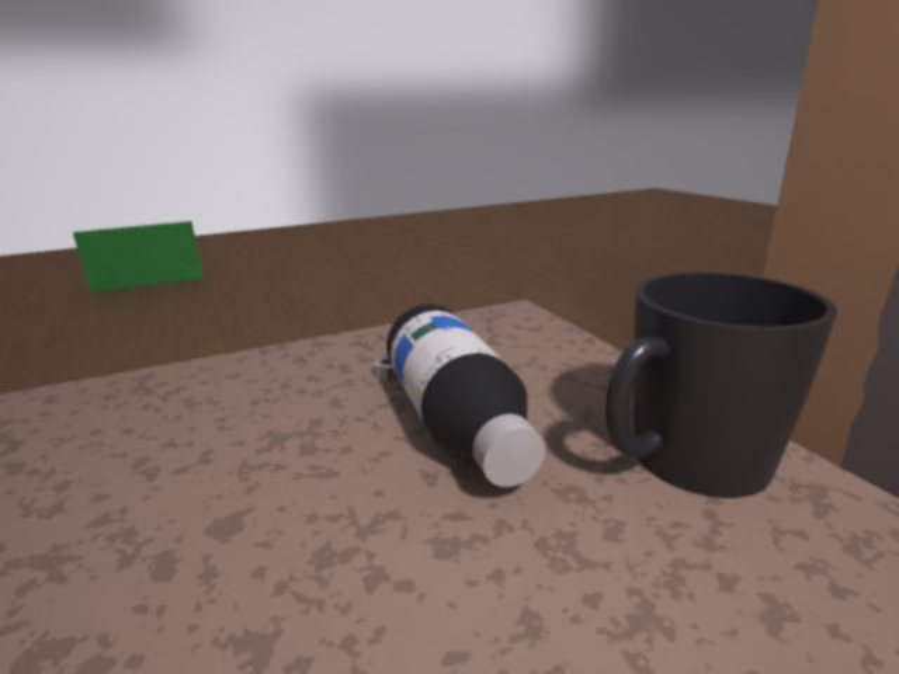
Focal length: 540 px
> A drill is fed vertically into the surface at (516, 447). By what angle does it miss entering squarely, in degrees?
around 90°
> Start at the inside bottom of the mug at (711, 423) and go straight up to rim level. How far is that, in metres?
around 0.084 metres
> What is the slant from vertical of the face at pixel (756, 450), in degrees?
around 6°
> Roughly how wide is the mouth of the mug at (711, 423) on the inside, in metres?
around 0.075 metres
